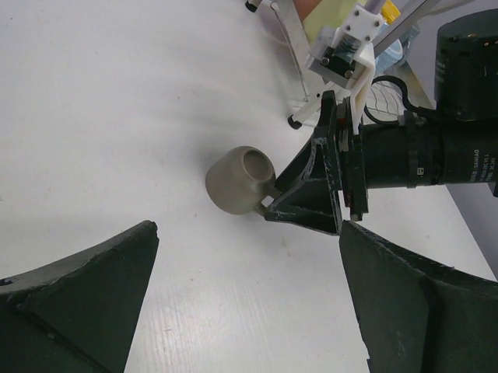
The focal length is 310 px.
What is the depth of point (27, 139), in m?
0.25
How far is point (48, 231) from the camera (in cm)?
22.9
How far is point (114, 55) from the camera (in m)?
0.34
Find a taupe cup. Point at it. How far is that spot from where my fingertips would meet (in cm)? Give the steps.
Where the fingertips would meet: pixel (249, 226), depth: about 14.9 cm
Taupe cup: pixel (241, 179), depth: about 29.8 cm
Forward = object depth - fingertip depth = 29.8 - 14.9 = 14.9 cm
Right of the fingertips: about -0.8 cm
Down from the fingertips: about -2.8 cm
Total distance = sqrt(forward^2 + right^2 + down^2) = sqrt(14.9^2 + (-0.8)^2 + (-2.8)^2) = 15.2 cm
